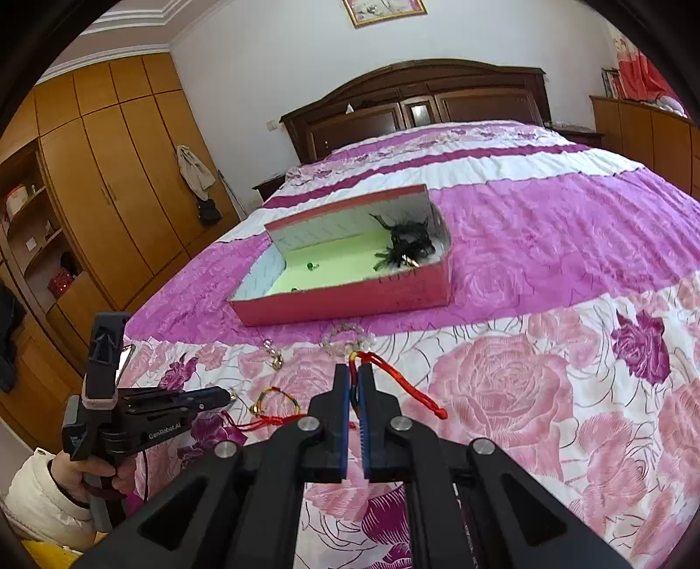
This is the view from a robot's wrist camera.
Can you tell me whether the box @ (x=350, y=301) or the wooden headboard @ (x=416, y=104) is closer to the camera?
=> The box is nearer the lens.
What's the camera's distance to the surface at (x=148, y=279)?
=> About 156.9cm.
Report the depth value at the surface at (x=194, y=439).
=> About 21.9cm from the camera.
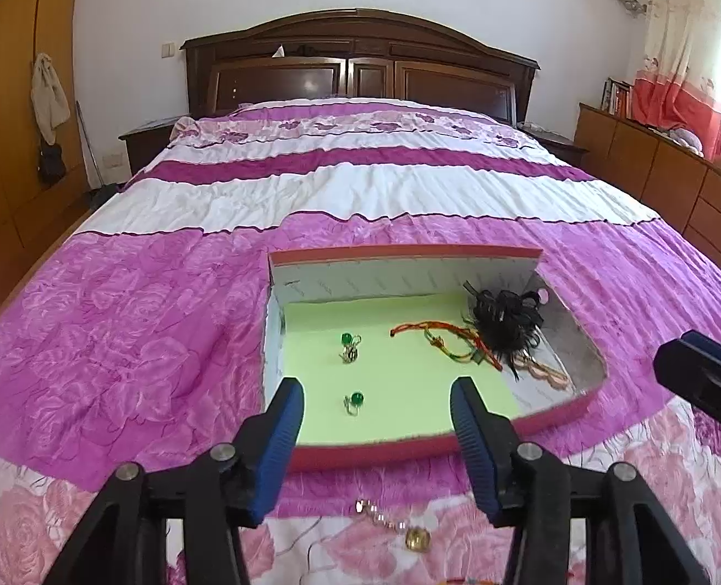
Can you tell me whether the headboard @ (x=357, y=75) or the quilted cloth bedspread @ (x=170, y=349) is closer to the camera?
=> The quilted cloth bedspread is nearer the lens.
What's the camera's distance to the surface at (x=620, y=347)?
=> About 30.5cm.
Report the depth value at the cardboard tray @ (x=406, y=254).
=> About 30.2cm from the camera.
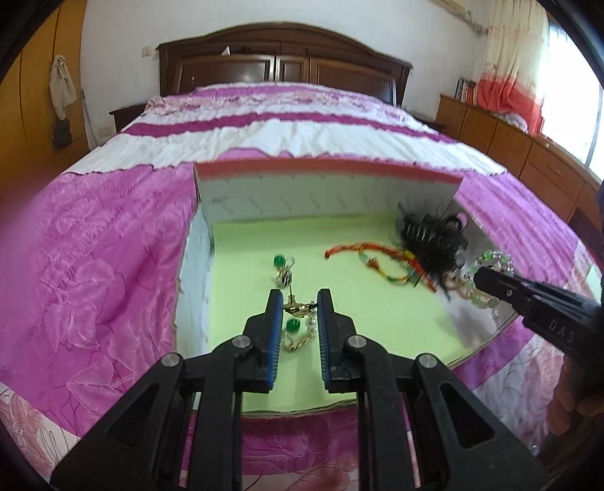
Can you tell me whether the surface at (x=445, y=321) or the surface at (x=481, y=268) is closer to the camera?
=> The surface at (x=481, y=268) is nearer the lens.
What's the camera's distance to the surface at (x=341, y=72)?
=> About 138.8cm.
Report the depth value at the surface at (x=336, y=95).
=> About 115.2cm from the camera.
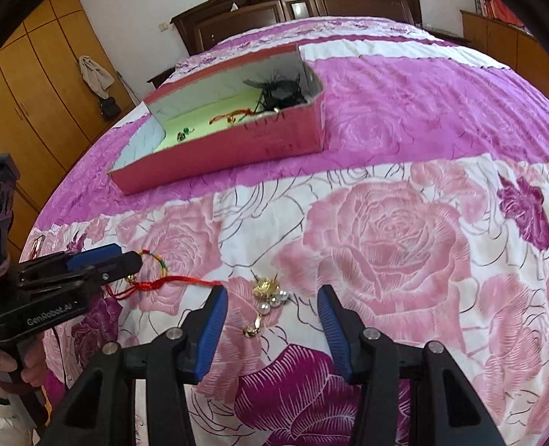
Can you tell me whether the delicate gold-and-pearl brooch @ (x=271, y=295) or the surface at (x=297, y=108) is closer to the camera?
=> The delicate gold-and-pearl brooch @ (x=271, y=295) is nearer the lens.
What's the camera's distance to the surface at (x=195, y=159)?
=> About 22.1cm.
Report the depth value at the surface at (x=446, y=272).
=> About 10.5cm from the camera.
